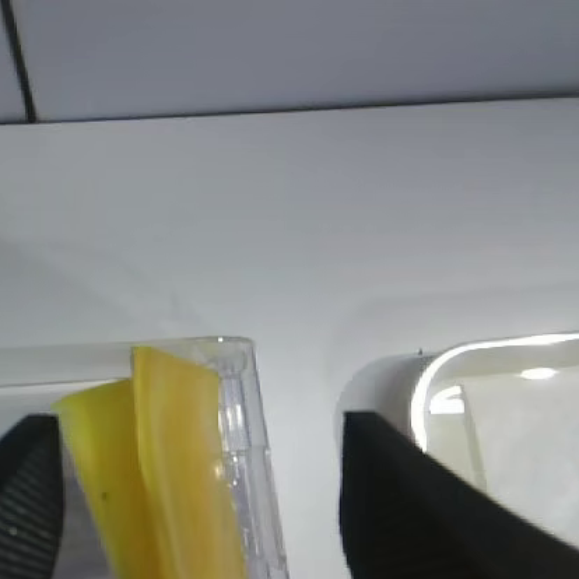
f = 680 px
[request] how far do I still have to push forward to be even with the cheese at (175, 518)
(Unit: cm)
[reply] 4.8
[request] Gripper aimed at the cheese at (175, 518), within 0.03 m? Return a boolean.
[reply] False
